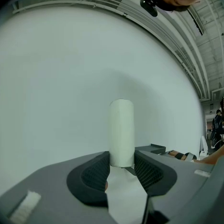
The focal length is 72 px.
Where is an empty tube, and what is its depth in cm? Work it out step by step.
Pixel: (121, 130)
Edge pixels: (108, 133), (134, 133)
Size in pixels = 134 - 108 = 26 px
Actual size ≈ 3.9 cm
Depth = focal length * actual size / size in pixels = 72 * 3.9 / 26 = 10.8 cm
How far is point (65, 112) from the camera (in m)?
0.194
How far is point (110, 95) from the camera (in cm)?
27.4
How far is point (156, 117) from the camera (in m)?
0.391
